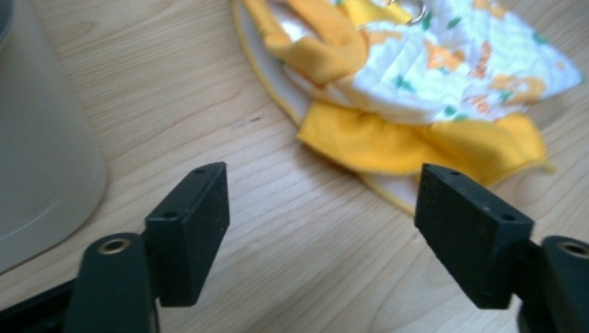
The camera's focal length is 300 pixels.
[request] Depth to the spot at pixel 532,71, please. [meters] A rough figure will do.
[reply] 0.16
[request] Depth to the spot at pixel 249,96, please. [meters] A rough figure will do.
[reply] 0.16
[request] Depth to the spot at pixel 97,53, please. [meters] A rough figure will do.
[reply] 0.17
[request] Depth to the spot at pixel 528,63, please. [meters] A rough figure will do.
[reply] 0.16
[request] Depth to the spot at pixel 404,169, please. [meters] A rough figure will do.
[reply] 0.13
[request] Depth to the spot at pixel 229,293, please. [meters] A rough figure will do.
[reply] 0.11
